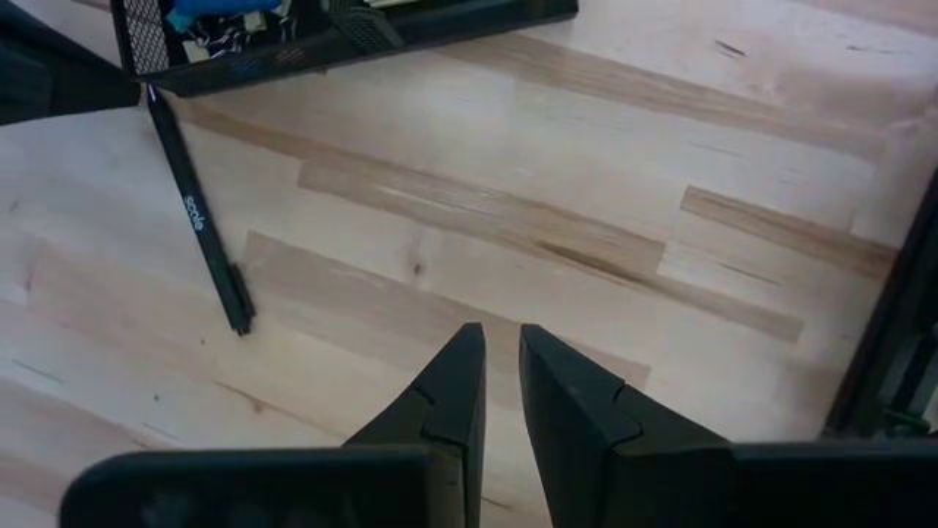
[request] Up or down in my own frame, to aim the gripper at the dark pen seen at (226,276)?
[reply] Down
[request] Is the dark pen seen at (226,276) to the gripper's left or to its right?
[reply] Left
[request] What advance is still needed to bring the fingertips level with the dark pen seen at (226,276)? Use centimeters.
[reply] About 14.1 cm
